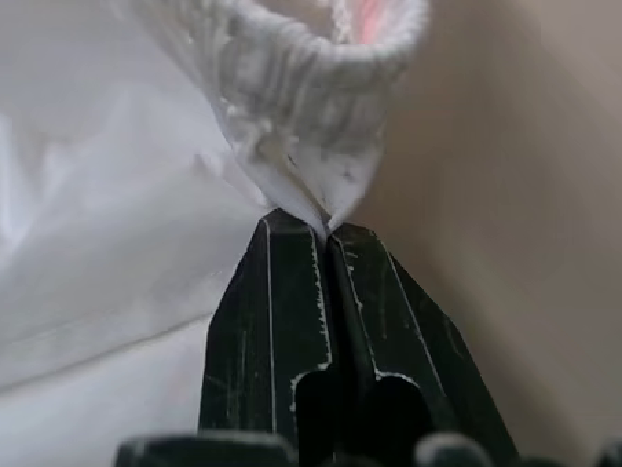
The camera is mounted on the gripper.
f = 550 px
So which is further, the spot at pixel (322, 102) or the spot at pixel (77, 464)?
the spot at pixel (77, 464)
Quick check: how far is the shorts at (44, 214) from the spot at pixel (52, 313)?
approximately 2.1 centimeters
is the shorts at (44, 214) further away than 20 centimeters from cam
no
Is the separation between the spot at pixel (160, 301) and the camera under 4.6 centimeters?
no
Could you tell me how far apart the spot at pixel (253, 39) and the spot at pixel (46, 402) really are?
approximately 8.8 centimeters
Estimate how far from the lens the spot at pixel (253, 39) is.
approximately 6.1 centimeters
Give me the range from the camera to the spot at pixel (18, 334).
approximately 11.2 centimeters
Work out how far the spot at pixel (77, 464) is from the spot at pixel (160, 301).
approximately 3.6 centimeters
